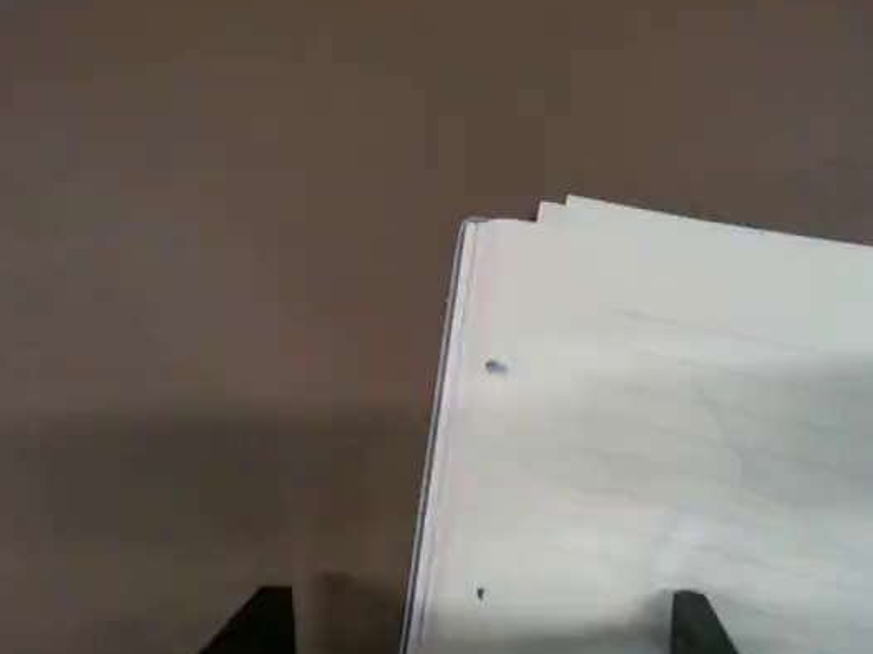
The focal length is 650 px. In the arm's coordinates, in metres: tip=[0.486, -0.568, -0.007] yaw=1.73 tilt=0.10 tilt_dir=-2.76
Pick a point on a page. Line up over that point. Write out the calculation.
Page: pixel (736, 447)
Spot straight below the gripper: (486, 599)
Offset right in the image ~ 0.057 m
Offset up in the image ~ 0.038 m
Image right, in the arm's axes = (cos(yaw), sin(yaw)) = (cos(1.73), sin(1.73)) = (-0.159, 0.987)
Image up, in the arm's axes = (-sin(yaw), cos(yaw)) = (-0.987, -0.159)
Move = offset right * image right + offset up * image up = 0.057 * (-0.159, 0.987) + 0.038 * (-0.987, -0.159) = (-0.047, 0.050) m
New position = tip + move = (0.486, -0.568) + (-0.047, 0.050) = (0.439, -0.518) m
Length of the move = sqrt((-0.047)**2 + 0.050**2) = 0.069 m
Lined up to begin with (within 0.02 m)? 0.069 >= 0.02, so no
